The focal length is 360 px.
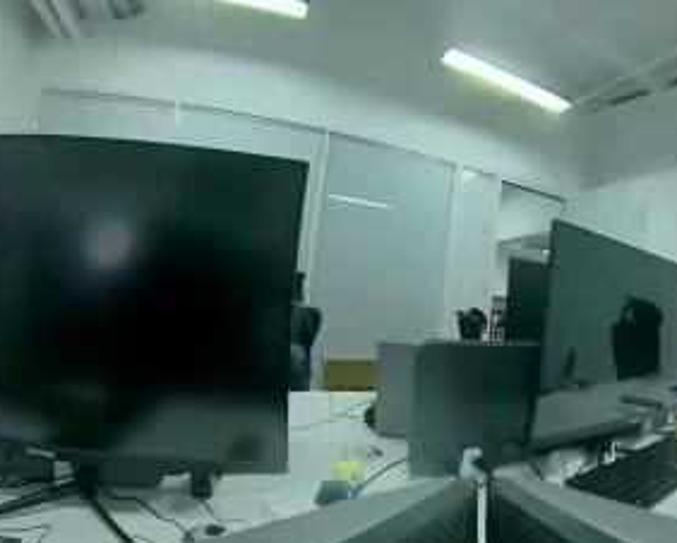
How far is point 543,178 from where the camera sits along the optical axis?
374.9 centimetres

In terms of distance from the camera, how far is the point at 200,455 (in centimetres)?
42.1

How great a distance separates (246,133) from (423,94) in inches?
67.92

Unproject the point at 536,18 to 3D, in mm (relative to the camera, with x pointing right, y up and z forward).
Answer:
(1633, 2461, 2721)

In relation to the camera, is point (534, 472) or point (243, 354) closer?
point (243, 354)

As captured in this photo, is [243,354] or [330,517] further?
[243,354]

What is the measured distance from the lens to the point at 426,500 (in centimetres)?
8.6

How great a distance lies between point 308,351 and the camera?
5.709ft

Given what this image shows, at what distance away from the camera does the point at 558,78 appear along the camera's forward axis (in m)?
3.369

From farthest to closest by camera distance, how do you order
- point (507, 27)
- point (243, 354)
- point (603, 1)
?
point (507, 27) → point (603, 1) → point (243, 354)

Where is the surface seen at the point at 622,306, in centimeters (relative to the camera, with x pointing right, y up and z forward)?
(52.3, -6.1, 53.9)

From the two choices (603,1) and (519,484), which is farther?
(603,1)

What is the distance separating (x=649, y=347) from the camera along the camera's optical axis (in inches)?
22.18

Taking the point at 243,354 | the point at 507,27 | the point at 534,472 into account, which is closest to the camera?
the point at 243,354

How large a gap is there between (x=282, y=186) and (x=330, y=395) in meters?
0.890

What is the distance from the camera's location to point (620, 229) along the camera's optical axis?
310.3 cm

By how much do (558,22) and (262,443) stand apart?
3.820 meters

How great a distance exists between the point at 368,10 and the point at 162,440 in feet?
13.323

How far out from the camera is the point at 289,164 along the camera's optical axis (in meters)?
0.440

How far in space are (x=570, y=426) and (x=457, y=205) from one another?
325.4 centimetres

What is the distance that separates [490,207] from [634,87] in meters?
2.368

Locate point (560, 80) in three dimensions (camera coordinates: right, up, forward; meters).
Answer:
(2.340, 2.284, 3.391)

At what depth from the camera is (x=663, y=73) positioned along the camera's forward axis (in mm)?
2613
